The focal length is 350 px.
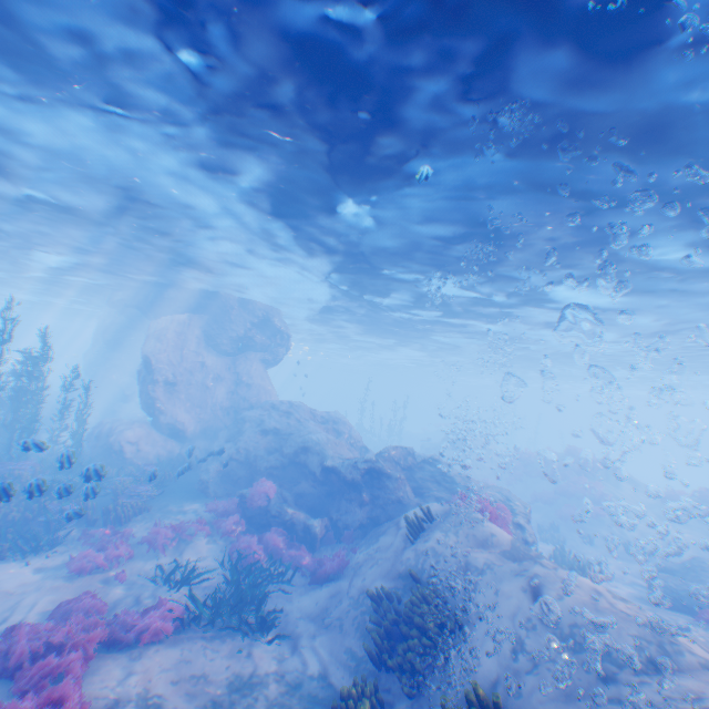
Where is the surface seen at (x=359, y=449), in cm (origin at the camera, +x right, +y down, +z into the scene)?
(31, 590, 2209)

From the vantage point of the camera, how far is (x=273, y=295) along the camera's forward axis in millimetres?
25031

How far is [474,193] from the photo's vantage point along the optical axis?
1045cm

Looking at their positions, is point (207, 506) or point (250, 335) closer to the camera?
point (207, 506)

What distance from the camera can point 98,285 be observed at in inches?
1137

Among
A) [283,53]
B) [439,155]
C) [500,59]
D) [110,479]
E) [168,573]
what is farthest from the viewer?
[110,479]

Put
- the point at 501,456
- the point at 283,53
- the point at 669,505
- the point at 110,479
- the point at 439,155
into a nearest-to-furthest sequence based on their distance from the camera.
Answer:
the point at 283,53 → the point at 439,155 → the point at 110,479 → the point at 669,505 → the point at 501,456

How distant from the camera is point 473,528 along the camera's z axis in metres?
10.3

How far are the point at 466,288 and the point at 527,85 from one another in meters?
12.2

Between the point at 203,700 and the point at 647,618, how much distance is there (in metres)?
8.44

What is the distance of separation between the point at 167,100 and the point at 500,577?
45.1 ft

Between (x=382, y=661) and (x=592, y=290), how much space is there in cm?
1702

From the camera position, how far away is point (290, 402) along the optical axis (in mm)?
23031

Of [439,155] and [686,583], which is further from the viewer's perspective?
[686,583]

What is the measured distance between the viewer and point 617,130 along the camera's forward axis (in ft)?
25.0

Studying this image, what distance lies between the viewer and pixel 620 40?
586 centimetres

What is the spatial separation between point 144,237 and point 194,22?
13.0 metres

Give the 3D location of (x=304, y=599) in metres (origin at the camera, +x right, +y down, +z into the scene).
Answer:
(-1.56, 7.60, 10.98)

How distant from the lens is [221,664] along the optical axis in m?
7.95

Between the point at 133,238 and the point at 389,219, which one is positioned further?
the point at 133,238

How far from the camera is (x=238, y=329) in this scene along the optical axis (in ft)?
83.7

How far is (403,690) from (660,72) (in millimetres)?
12400

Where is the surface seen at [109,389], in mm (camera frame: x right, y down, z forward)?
(-24443, 3476, 35312)
